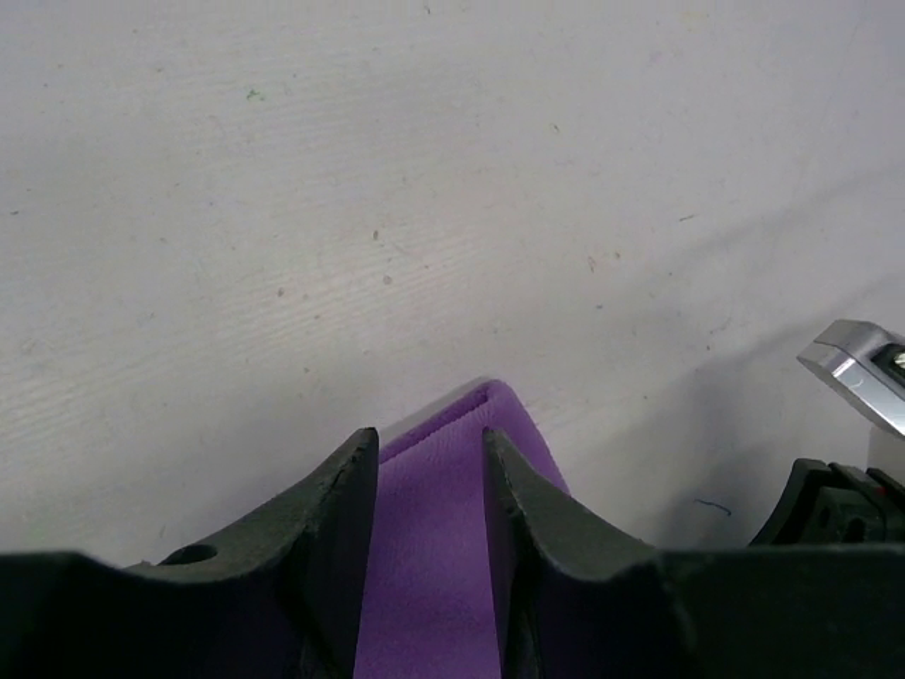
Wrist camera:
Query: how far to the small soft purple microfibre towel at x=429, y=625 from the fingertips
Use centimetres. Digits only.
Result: 11
